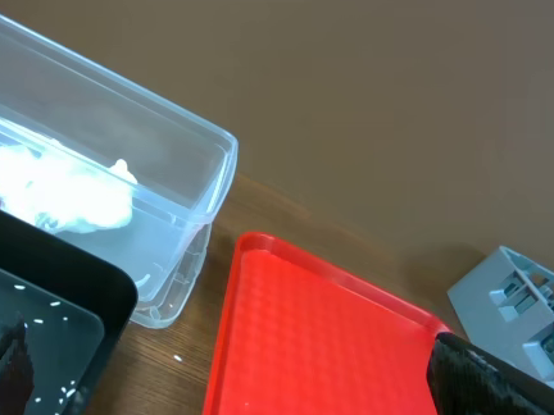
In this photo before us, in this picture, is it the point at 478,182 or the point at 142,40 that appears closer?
the point at 142,40

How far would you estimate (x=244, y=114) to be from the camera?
1.937 ft

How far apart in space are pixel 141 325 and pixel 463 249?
538mm

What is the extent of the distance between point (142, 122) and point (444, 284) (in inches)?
20.62

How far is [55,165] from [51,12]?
16.32 inches

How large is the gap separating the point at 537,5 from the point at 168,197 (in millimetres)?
484

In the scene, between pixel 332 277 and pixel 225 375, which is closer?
pixel 225 375

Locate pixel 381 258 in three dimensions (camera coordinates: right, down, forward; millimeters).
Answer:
(153, 75, 639)

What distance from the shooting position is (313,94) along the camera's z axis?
575 millimetres

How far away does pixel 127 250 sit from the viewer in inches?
13.49

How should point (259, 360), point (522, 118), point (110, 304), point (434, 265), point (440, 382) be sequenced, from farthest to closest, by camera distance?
point (434, 265), point (522, 118), point (259, 360), point (110, 304), point (440, 382)

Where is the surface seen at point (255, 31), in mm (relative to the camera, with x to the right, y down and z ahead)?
(-29, -229, 541)

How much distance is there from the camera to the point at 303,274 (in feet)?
1.569

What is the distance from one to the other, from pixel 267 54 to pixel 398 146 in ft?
0.729

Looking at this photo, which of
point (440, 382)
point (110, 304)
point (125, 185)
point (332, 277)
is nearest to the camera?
point (440, 382)

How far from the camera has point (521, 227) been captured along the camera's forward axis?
65.4 centimetres

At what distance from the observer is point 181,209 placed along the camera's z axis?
10.33 inches

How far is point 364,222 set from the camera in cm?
66.0

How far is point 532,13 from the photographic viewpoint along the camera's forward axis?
523mm

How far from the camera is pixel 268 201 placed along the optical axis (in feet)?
1.954

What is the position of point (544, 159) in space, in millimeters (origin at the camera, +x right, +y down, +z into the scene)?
(361, -66, 606)

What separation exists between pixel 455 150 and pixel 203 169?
0.368 meters

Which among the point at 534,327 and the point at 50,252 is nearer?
the point at 50,252
